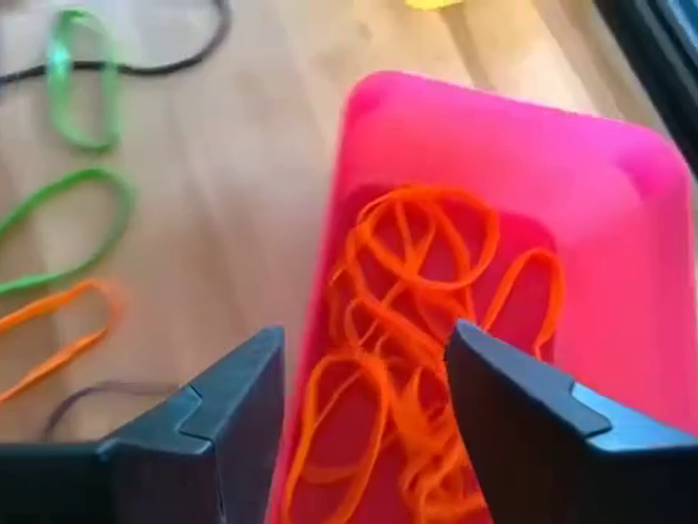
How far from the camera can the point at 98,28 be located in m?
0.23

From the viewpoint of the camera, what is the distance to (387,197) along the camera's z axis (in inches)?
8.49

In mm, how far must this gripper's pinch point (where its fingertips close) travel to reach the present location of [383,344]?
90

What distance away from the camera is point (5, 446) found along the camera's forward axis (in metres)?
0.03

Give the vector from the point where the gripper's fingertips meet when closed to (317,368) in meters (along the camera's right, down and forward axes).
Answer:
(-0.018, 0.025, 0.082)

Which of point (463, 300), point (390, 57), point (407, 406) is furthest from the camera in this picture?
point (390, 57)

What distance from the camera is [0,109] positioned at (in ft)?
0.68

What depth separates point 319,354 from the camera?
0.647ft

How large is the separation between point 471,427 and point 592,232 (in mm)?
162

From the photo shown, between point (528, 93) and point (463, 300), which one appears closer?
point (463, 300)

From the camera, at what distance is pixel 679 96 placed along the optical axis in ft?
0.85

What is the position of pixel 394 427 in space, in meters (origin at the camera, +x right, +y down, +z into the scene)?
(0.018, 0.065, 0.188)

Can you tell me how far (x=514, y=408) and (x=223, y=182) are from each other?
172 millimetres

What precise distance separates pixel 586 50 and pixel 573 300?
0.485ft

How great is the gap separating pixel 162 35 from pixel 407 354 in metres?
0.19

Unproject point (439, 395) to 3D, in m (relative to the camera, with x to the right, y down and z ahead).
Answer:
(0.037, 0.054, 0.194)

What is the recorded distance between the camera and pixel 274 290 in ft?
0.67

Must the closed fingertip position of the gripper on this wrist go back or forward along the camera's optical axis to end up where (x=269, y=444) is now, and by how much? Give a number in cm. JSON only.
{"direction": "back", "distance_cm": 2.4}

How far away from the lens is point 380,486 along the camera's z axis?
0.599 ft

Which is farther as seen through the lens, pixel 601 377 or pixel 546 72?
pixel 546 72

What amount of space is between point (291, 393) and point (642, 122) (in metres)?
0.23

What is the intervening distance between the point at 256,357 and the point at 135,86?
0.19m

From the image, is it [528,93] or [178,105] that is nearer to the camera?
[178,105]

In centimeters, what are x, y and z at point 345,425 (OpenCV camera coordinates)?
(-0.2, 6.5, 18.8)

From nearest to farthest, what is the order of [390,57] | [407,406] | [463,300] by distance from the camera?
[407,406]
[463,300]
[390,57]

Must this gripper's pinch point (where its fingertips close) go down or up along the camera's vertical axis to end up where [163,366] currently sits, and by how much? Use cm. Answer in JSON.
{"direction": "down", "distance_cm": 2.4}

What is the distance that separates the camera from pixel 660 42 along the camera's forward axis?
25.9 cm
